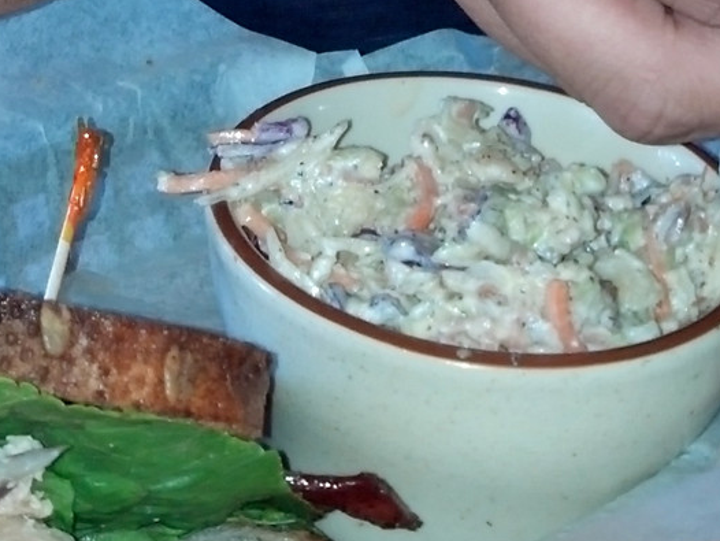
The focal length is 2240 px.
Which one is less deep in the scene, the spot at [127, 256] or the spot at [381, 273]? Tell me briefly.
The spot at [381, 273] is closer to the camera.

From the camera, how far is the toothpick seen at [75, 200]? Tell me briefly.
I'd say 34.7 cm.

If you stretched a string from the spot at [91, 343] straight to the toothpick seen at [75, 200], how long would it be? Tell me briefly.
3.6 cm or so.

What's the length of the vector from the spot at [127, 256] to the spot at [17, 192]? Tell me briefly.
Estimated: 2.2 cm.

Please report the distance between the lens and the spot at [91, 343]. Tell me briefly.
Depth: 31.4 cm.

